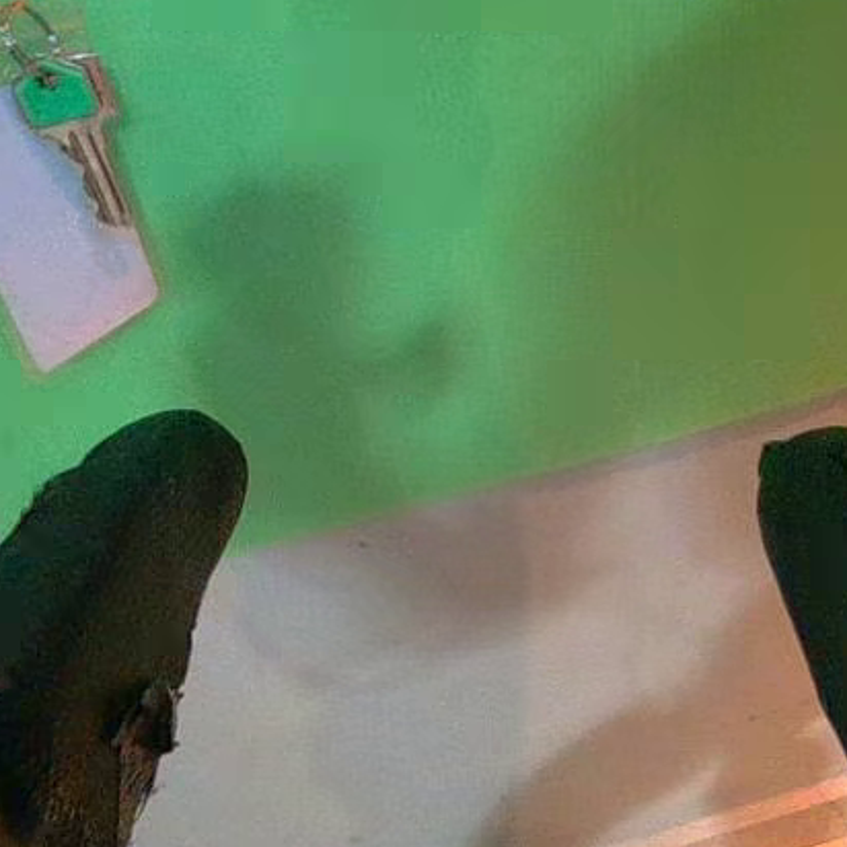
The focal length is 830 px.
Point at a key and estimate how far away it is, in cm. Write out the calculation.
Location: (66, 99)
Endpoints: (48, 61), (125, 227)
Span in pixels = √((125 - 48)² + (227 - 61)²) = 183 px
Actual span ≈ 5.1 cm
Depth = focal length · actual span / span in pixels = 830 · 5.1 / 183 = 23.1 cm
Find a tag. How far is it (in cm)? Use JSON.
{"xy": [75, 278], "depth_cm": 24.9}
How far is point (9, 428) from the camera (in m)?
0.32
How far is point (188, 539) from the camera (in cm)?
8.5
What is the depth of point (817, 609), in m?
0.09
